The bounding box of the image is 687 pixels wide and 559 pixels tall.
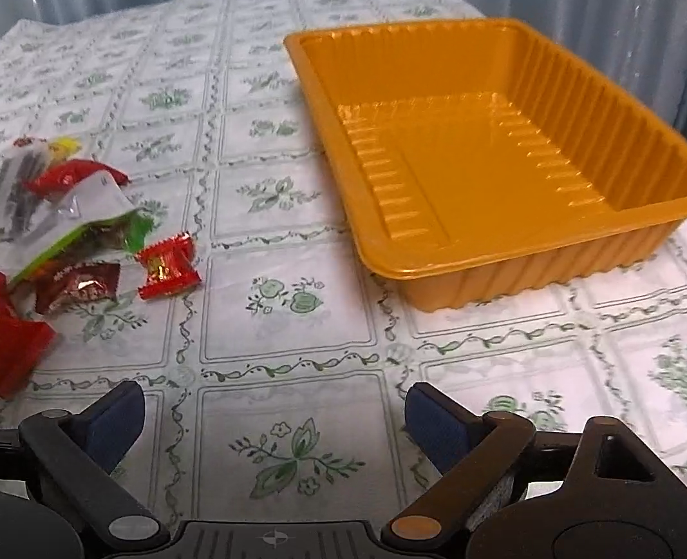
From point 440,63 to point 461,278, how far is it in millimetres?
245

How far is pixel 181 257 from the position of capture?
9.84 inches

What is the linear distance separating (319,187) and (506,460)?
25.0 cm

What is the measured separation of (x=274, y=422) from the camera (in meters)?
0.198

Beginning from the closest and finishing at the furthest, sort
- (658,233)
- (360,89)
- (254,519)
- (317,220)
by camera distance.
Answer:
1. (254,519)
2. (658,233)
3. (317,220)
4. (360,89)

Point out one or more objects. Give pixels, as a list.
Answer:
- orange tray (559, 250)

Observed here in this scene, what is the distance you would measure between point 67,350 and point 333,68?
28.3cm

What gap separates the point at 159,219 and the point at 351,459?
0.194 metres

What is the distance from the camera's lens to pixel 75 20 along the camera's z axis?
2.368ft

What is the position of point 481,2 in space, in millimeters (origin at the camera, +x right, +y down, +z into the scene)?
(310, -574, 870)

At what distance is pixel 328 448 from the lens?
0.620ft

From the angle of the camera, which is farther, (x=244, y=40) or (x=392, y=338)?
(x=244, y=40)

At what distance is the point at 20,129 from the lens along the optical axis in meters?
0.398

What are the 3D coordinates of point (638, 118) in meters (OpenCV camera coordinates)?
(0.189, -0.097, 0.250)

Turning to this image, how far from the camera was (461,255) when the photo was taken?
0.568 ft

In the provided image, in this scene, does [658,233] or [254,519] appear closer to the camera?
[254,519]

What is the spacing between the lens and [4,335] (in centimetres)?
20.1

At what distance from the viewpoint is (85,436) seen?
85 mm
